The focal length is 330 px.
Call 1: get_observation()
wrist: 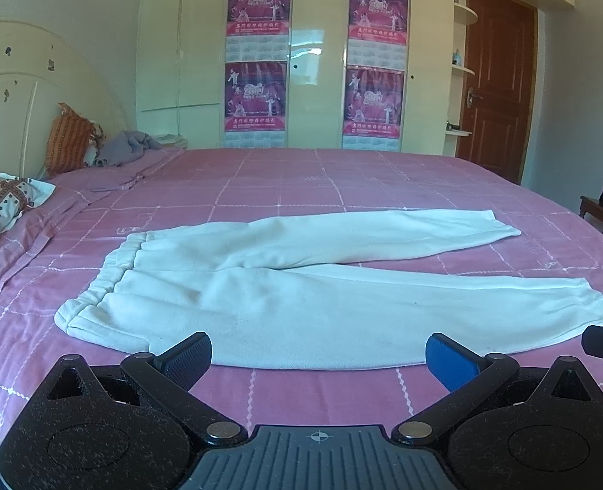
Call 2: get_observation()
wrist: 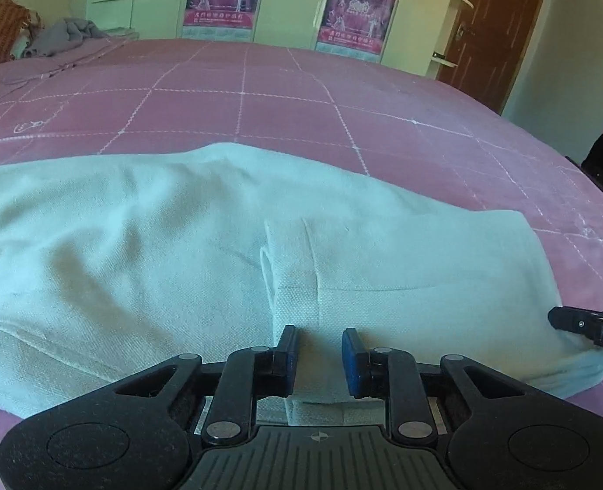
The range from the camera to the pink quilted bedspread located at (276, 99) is 48.4cm.
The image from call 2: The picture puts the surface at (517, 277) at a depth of 20.3cm.
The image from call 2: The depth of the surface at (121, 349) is 13.9cm.
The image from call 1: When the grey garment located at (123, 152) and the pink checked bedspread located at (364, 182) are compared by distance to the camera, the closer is the pink checked bedspread.
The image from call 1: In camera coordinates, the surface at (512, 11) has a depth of 188.9cm.
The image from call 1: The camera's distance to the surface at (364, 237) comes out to 60.8cm.
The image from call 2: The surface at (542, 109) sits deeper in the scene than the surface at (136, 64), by 144.0cm.
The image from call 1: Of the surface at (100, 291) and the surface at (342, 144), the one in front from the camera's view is the surface at (100, 291).
